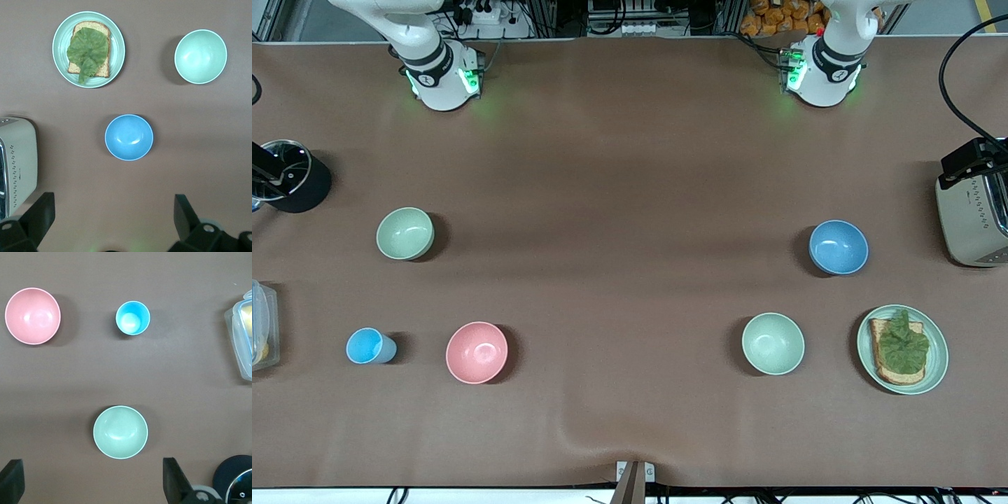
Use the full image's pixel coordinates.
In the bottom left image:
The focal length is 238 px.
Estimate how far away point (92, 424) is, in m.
0.635
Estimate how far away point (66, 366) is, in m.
0.625
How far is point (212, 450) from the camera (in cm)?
63.1
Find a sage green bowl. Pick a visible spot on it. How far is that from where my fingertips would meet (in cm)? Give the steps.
Where the fingertips would meet: at (94, 461), depth ≈ 16.4 cm
Sage green bowl: at (120, 432), depth ≈ 62.7 cm
Forward = object depth - fingertip depth = 62.7 - 16.4 = 46.3 cm
Right of the fingertips ≈ 4.0 cm
Down from the fingertips ≈ 9.1 cm
Total distance = sqrt(forward^2 + right^2 + down^2) = sqrt(46.3^2 + 4.0^2 + 9.1^2) = 47.4 cm
